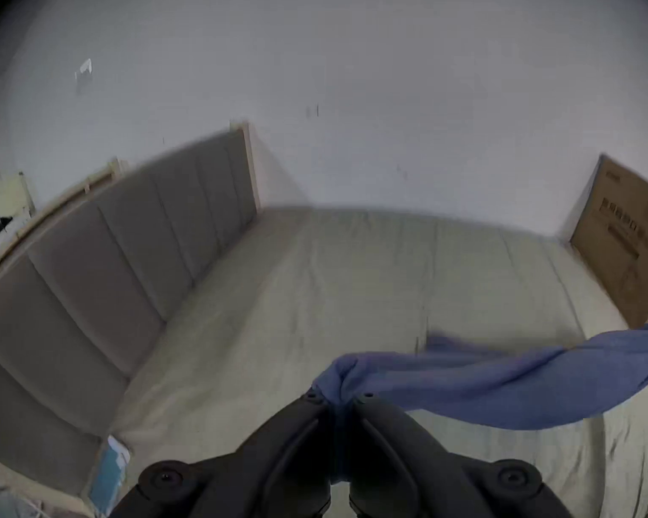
Q: How far from the spot at (x=157, y=311) is the spot at (x=202, y=334), in cm? Just the number.
A: 13.4
Q: From the camera, how far is the spot at (x=266, y=306), in cm? Just the number.
A: 52.3
Q: Estimate the distance from the camera to the spot at (x=421, y=125). (in cm) Just the number.
A: 71.5
Q: Camera distance of the spot at (x=157, y=311), in cm? Just the number.
A: 47.3
